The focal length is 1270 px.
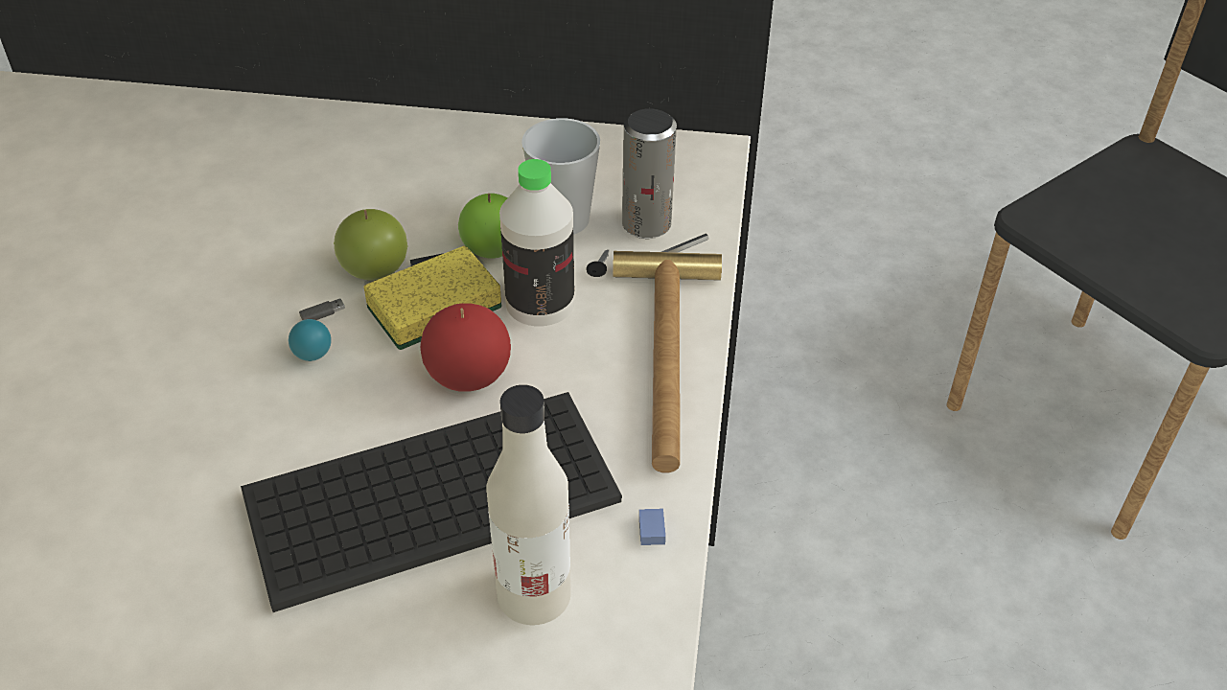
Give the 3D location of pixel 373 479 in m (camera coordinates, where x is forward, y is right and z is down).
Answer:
(1.089, -0.206, 0.116)

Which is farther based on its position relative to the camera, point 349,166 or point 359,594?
point 349,166

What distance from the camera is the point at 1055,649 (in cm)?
205.7

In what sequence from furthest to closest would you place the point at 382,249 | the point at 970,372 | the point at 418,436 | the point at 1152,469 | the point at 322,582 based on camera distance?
the point at 970,372
the point at 1152,469
the point at 382,249
the point at 418,436
the point at 322,582

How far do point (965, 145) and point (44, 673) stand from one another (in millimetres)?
2534

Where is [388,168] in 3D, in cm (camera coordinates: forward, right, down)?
(142.9, -25.3, -19.9)

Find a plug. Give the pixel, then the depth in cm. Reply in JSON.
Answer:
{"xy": [322, 310], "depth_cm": 125.1}

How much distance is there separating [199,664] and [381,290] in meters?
0.407

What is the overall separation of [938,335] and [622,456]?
158.4cm

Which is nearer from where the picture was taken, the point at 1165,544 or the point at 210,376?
the point at 210,376

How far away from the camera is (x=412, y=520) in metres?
1.059

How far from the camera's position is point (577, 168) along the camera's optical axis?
1.276 m

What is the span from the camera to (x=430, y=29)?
154.4cm

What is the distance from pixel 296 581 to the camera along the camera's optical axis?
1015 millimetres

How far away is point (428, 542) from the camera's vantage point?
1.043 metres

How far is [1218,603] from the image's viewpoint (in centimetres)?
212.2

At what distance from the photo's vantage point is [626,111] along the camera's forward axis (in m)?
1.589

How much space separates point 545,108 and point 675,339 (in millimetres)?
515
